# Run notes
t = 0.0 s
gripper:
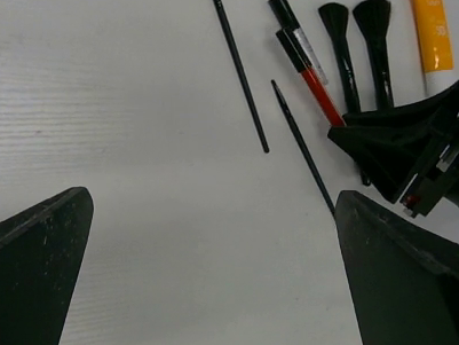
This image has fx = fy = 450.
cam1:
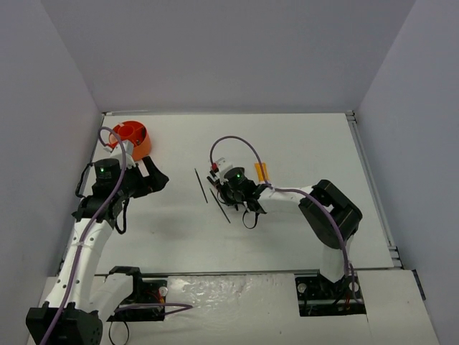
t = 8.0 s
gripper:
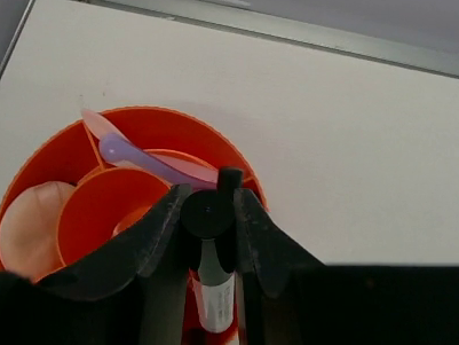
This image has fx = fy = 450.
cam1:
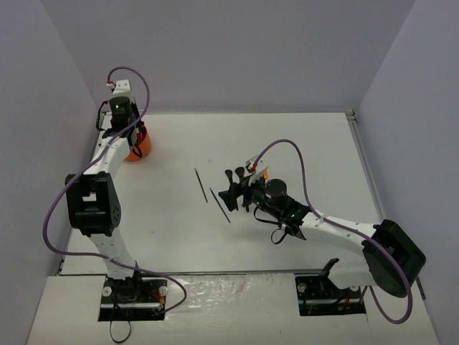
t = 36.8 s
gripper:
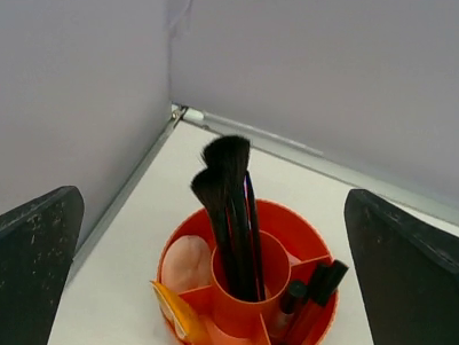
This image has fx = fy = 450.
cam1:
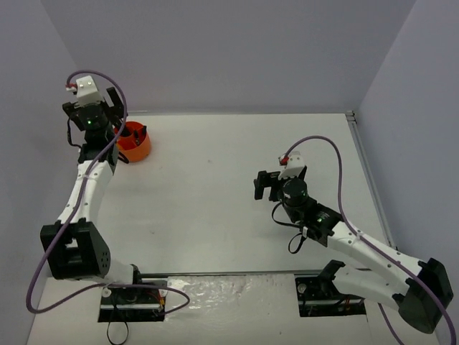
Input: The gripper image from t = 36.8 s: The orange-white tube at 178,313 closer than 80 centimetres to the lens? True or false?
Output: true
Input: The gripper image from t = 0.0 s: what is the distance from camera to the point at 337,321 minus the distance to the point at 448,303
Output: 33.9 centimetres
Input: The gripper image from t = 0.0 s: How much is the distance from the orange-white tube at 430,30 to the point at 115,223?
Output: 36.7 centimetres
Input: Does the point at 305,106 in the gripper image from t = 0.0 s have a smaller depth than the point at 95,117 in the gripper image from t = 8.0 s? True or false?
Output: false
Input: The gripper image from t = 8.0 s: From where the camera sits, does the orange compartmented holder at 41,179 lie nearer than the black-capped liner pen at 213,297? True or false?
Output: false
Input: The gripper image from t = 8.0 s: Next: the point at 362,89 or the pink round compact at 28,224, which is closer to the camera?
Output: the pink round compact at 28,224
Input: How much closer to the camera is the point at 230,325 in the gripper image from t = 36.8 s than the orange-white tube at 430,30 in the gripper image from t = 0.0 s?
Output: 7.8 centimetres
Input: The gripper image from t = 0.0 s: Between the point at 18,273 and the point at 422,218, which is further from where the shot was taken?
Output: the point at 422,218
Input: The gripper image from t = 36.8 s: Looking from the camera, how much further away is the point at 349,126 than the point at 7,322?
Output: 42.8 centimetres
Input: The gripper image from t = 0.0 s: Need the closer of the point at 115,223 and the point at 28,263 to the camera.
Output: the point at 28,263
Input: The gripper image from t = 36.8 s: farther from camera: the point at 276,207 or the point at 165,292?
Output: the point at 276,207
